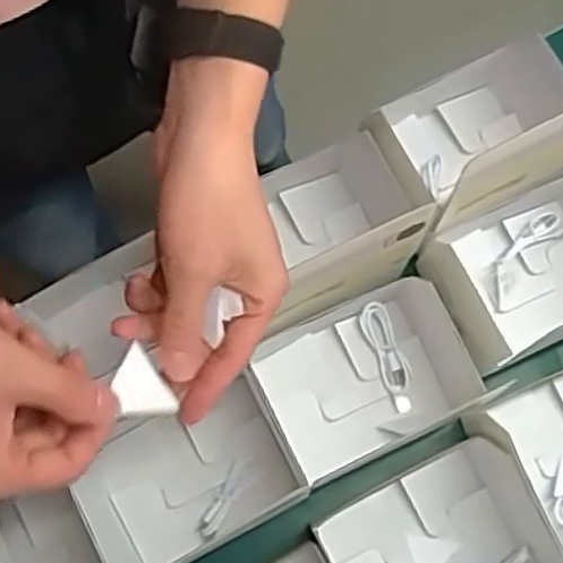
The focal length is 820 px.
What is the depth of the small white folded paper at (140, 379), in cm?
43.9
